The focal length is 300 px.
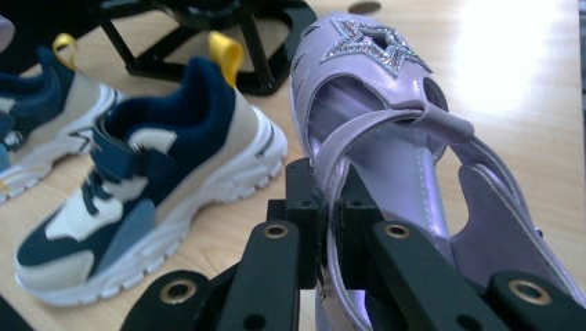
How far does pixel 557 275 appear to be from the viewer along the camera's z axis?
8.9 centimetres

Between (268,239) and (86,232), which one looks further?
(86,232)

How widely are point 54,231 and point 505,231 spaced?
0.855 feet

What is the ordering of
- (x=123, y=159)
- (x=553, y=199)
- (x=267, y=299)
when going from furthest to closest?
(x=553, y=199)
(x=123, y=159)
(x=267, y=299)

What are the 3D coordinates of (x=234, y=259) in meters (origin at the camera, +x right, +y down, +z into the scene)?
(-0.043, 0.071, 0.224)

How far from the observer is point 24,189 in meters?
0.326

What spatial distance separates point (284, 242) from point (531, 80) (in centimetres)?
32.9

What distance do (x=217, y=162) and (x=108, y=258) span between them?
3.98 inches

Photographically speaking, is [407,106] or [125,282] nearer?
[407,106]

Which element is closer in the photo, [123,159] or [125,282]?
[123,159]

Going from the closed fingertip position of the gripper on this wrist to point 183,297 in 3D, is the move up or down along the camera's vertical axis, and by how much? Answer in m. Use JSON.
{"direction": "down", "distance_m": 0.018}

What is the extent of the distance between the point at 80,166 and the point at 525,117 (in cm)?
44.8

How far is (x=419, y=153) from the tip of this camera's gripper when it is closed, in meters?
0.049

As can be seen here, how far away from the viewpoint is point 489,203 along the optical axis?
102mm

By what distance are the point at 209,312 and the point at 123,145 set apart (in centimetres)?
16.1

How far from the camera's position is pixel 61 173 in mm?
335

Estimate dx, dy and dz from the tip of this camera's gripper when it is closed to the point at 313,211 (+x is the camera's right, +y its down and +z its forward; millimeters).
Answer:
(-3, 6, -34)

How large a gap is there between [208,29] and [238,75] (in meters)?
0.080

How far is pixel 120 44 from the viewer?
42.9 cm

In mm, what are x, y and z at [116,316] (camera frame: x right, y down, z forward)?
(-126, 109, 214)

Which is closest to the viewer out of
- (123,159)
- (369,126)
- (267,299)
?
(267,299)

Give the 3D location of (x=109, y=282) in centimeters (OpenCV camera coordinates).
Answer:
(-13.2, 8.5, 21.5)

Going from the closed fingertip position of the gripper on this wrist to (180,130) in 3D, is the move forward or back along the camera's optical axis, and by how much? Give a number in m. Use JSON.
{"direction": "forward", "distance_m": 0.089}

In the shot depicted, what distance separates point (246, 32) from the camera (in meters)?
0.298

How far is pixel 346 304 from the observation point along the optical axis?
0.253 feet

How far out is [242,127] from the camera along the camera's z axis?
0.231 meters

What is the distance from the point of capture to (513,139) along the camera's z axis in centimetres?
24.4
